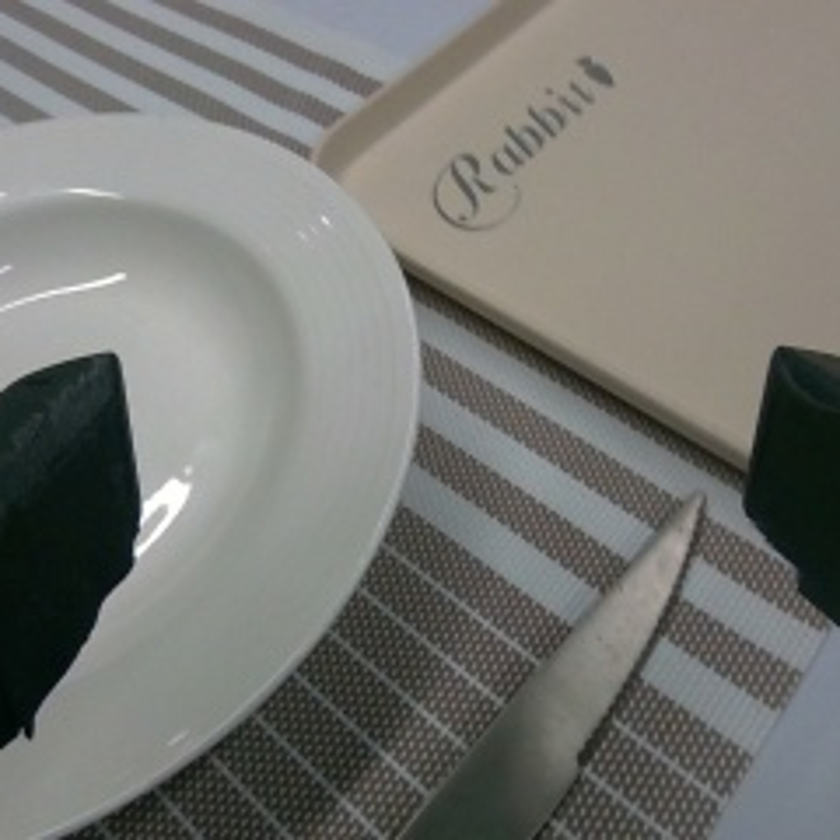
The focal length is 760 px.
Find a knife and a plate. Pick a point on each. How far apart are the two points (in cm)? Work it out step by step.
Knife: at (502, 792), depth ≈ 16.2 cm
Plate: at (141, 236), depth ≈ 23.6 cm
Difference in the image plane ≈ 17.1 cm
Depth difference = 23.6 - 16.2 = 7.4 cm
Straight-line distance = √(difference in the image plane² + depth difference²) = √(17.1² + 7.4²) = 18.6 cm
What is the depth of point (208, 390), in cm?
21.9
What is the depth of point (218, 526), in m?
0.191
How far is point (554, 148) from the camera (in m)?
0.269
